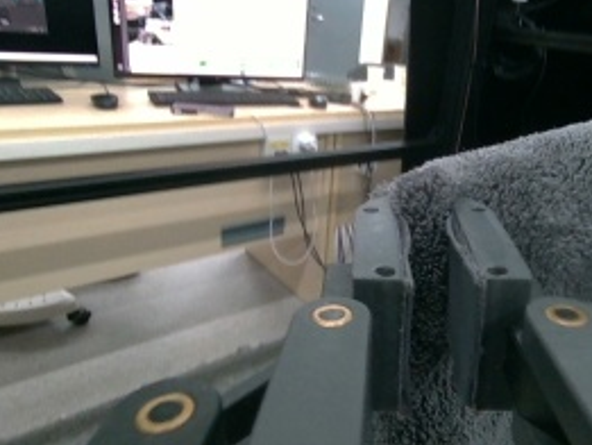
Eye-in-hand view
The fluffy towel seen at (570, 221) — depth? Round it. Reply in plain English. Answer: From where the picture was taken, the fluffy towel seen at (570, 221) is about 0.13 m away.
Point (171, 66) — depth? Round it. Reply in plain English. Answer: From where the picture was taken, point (171, 66) is about 1.58 m away.
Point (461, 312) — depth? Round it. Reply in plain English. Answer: From where the picture was taken, point (461, 312) is about 0.09 m away.
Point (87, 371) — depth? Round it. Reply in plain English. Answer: From where the picture was taken, point (87, 371) is about 1.53 m away.
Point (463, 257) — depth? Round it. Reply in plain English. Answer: From where the picture was taken, point (463, 257) is about 0.09 m away.
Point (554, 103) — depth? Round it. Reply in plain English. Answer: From where the picture was taken, point (554, 103) is about 1.24 m away.
